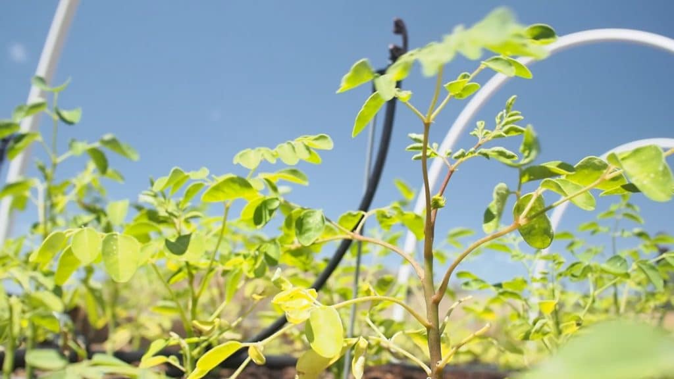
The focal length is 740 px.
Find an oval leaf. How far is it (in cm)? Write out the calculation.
Pixel: (535, 225)
Endpoints: (524, 195), (544, 248)
Size in the image = √((544 - 524)² + (248 - 195)²) = 57 px
Real size ≈ 2.1 cm
Depth = focal length · real size / size in the image = 740 · 2.1 / 57 = 27.3 cm
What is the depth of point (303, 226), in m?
0.316
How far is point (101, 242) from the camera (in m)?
0.310
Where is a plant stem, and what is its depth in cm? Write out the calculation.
Pixel: (212, 258)
Endpoints: (195, 310), (230, 201)
Size in the image = √((230 - 195)² + (310 - 201)²) = 114 px
Real size ≈ 5.9 cm
Depth = focal length · real size / size in the image = 740 · 5.9 / 114 = 38.3 cm
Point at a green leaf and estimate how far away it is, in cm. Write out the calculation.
Pixel: (594, 174)
Endpoints: (574, 168), (626, 182)
Size in the image = √((626 - 574)² + (182 - 168)²) = 54 px
Real size ≈ 2.0 cm
Depth = focal length · real size / size in the image = 740 · 2.0 / 54 = 27.4 cm
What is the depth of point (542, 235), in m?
0.281
